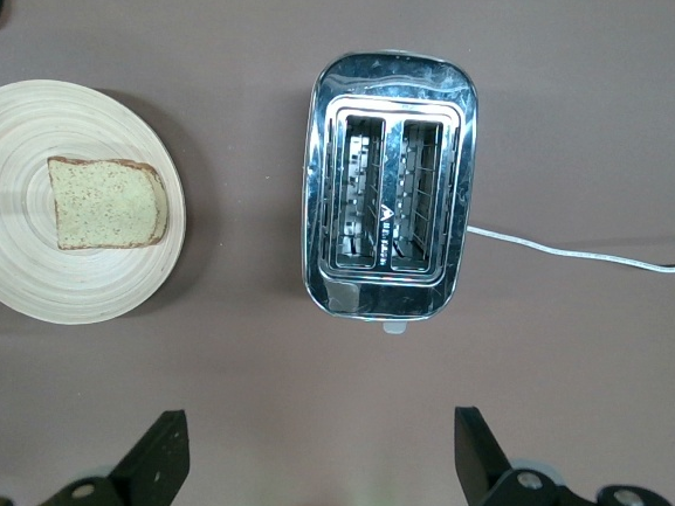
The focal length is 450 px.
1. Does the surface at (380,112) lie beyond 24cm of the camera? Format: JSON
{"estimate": true}
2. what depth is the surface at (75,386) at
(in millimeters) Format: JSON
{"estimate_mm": 659}
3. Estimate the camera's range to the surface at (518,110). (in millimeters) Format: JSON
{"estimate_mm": 567}
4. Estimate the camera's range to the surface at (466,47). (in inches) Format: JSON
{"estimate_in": 21.7}
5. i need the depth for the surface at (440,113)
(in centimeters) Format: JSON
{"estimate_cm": 40.0}
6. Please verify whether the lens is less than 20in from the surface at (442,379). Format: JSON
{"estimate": false}
